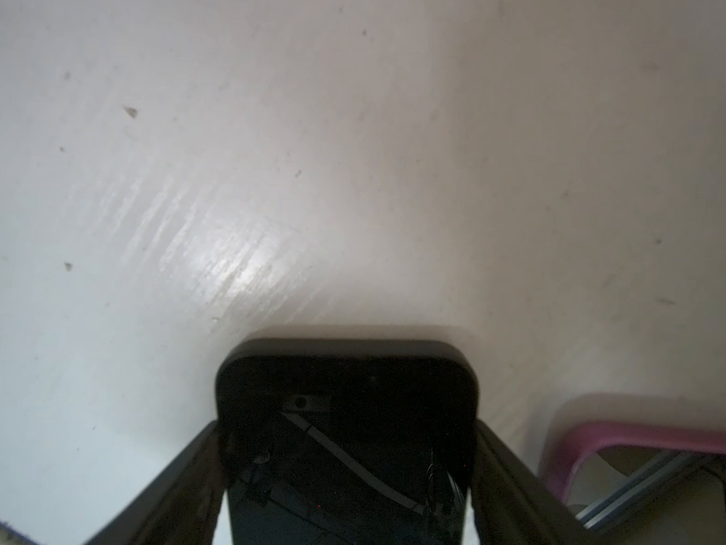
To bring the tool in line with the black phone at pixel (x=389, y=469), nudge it right.
